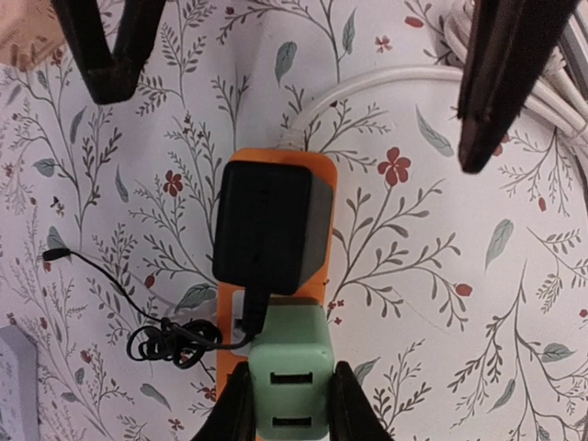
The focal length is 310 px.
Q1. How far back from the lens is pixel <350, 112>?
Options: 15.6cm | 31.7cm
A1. 15.6cm

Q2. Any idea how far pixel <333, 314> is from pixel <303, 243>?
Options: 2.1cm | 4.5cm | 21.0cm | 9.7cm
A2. 9.7cm

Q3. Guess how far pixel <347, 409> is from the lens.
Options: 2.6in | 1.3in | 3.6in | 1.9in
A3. 2.6in

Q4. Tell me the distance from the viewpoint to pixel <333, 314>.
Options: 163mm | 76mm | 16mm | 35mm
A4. 163mm

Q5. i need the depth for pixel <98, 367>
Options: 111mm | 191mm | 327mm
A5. 191mm

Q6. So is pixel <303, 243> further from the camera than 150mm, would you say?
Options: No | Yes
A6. No

